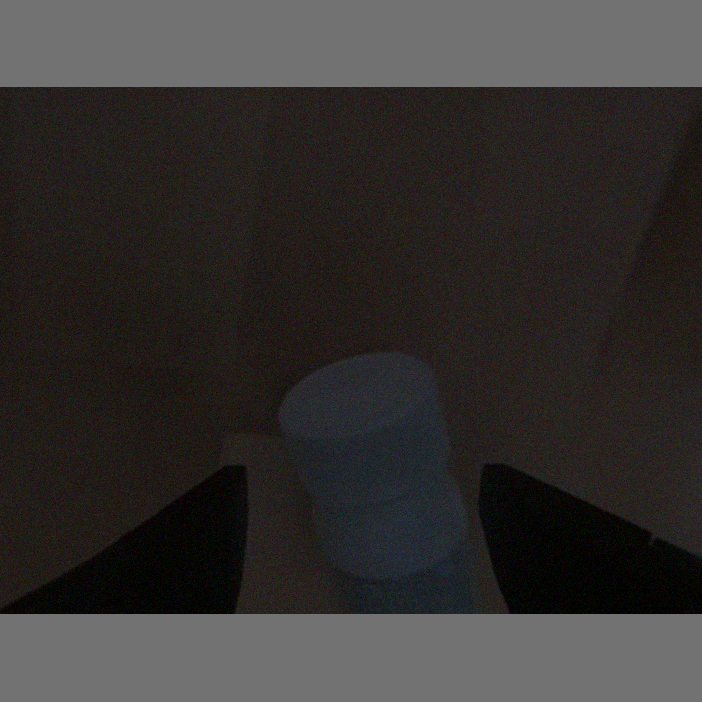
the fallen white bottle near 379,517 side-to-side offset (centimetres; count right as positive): 0.5
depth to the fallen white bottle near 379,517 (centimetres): 11.3
